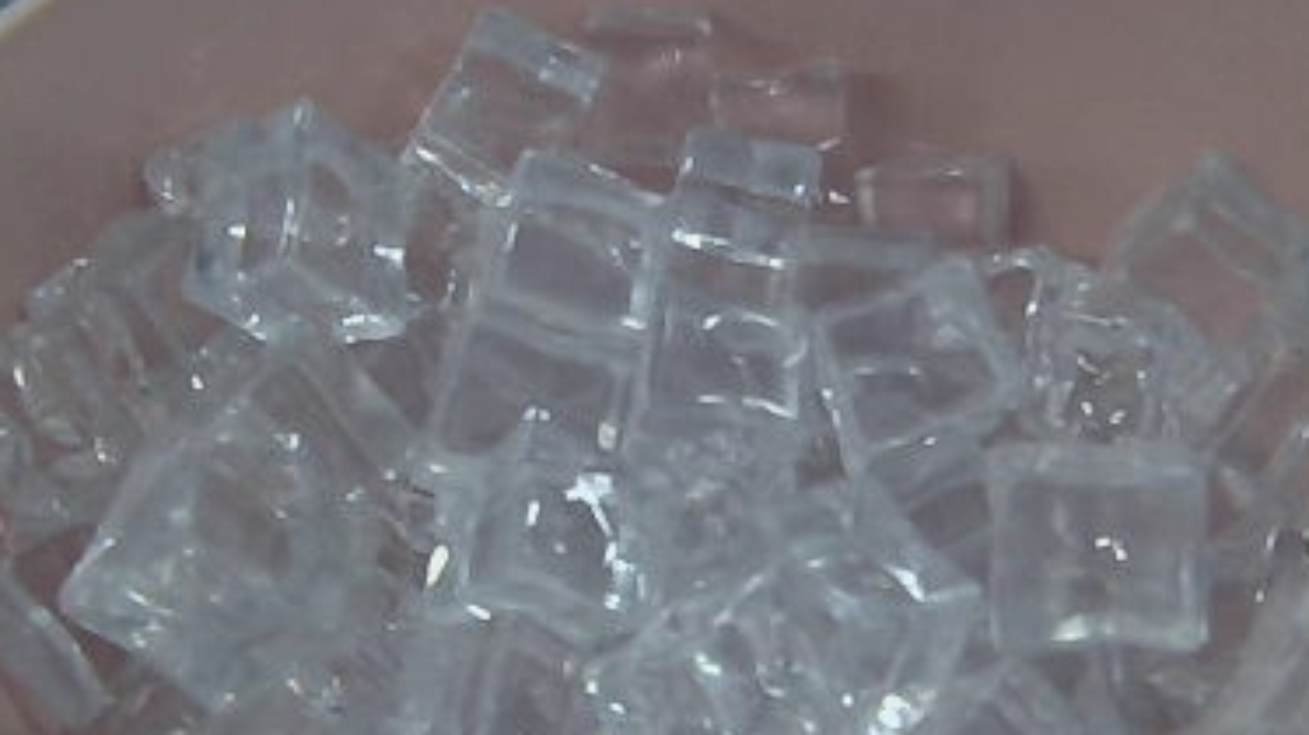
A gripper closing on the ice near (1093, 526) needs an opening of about 24 mm.
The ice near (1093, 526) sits 192 mm from the camera.
